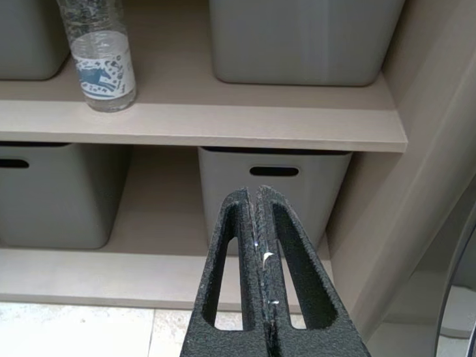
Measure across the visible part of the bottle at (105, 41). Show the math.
Actual size ~ 6.7 cm
Endpoints: (70, 48), (127, 38)
Size in the image = sqrt((127 - 70)**2 + (48 - 38)**2) = 58 px
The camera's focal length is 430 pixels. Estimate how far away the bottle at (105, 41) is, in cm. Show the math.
Depth = focal length * actual size / size in the image = 430 * 6.7 / 58 = 49.7 cm
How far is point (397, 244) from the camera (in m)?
0.604
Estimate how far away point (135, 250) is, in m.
0.925
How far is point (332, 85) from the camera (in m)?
0.601
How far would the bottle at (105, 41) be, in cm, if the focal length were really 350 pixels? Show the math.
Depth = focal length * actual size / size in the image = 350 * 6.7 / 58 = 40.4 cm
